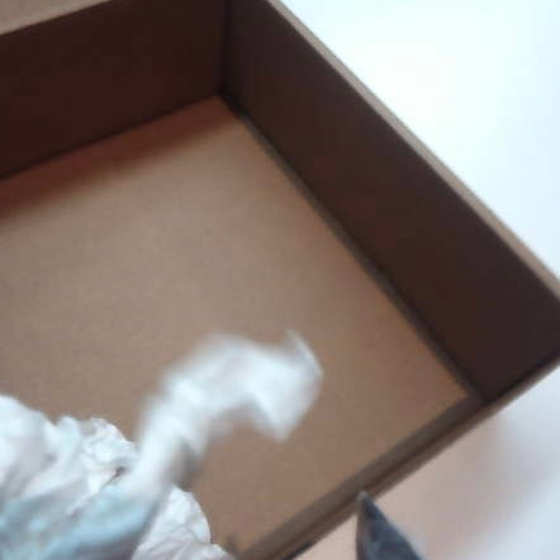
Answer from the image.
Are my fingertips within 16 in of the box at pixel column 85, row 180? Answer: Yes
